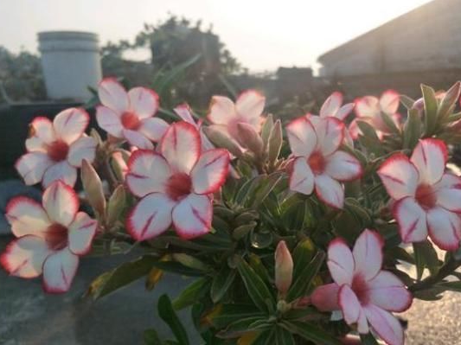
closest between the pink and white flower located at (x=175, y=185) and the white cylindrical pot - The pink and white flower
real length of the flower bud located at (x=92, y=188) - 38 mm
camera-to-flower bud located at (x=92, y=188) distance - 525 mm
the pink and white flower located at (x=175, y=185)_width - 71 mm
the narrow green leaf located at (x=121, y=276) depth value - 574 mm
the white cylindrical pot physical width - 242 mm
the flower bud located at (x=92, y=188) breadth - 11 mm
